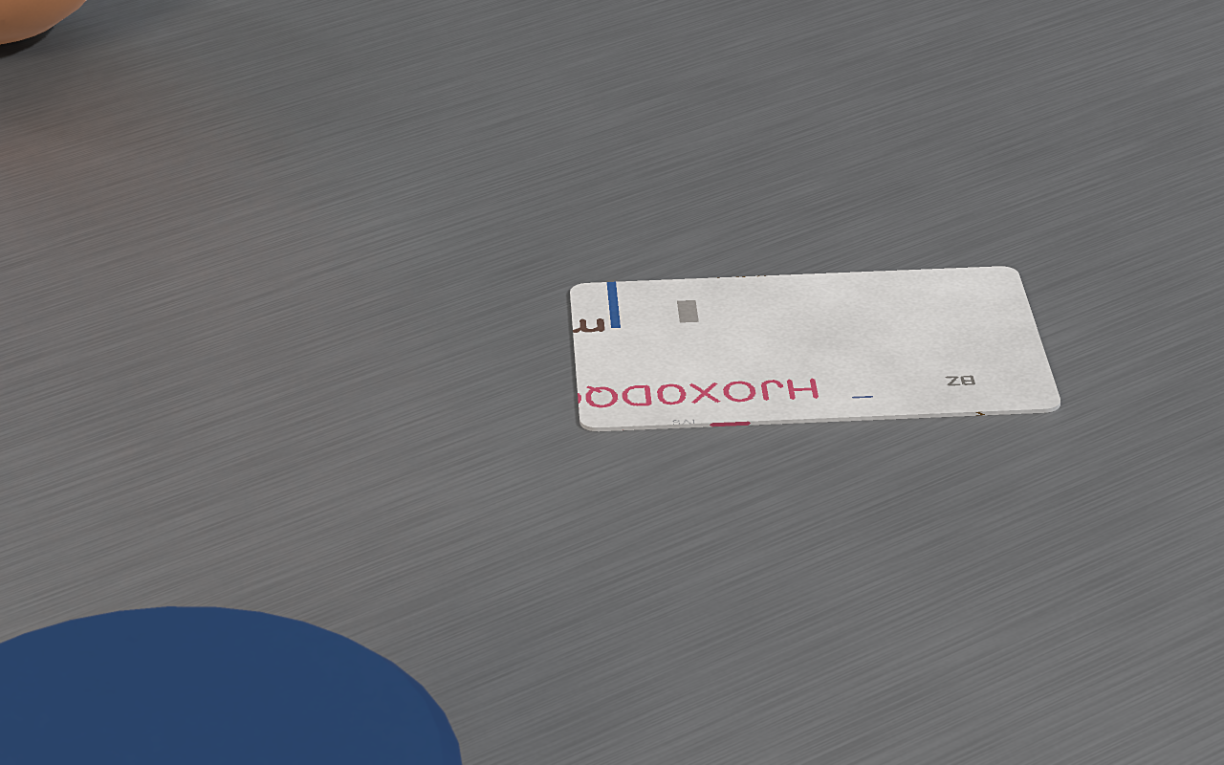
1. Estimate, in the real 3D scene, the distance from pixel x=60, y=714 to the card at pixel x=807, y=349.
A: 611mm
B: 130mm
C: 1324mm
D: 282mm
D: 282mm
2. i need the depth for pixel x=60, y=714
A: 108mm
B: 587mm
C: 333mm
D: 189mm
C: 333mm
3. What's the depth to the card at pixel x=807, y=349?
A: 596mm
B: 985mm
A: 596mm
4. Quick sanity check: pixel x=1221, y=592 more than 240mm out from the camera?
A: No
B: Yes
B: Yes
5. In this image, which is closer: pixel x=13, y=622 or pixel x=215, y=608?
A: pixel x=13, y=622
B: pixel x=215, y=608
B: pixel x=215, y=608
6. Find which of pixel x=933, y=350 and pixel x=123, y=649 lies farther from the camera.
A: pixel x=933, y=350
B: pixel x=123, y=649
A: pixel x=933, y=350
7. Give an estimate of the distance between pixel x=933, y=350 and pixel x=215, y=608.
A: 379mm
B: 267mm
B: 267mm
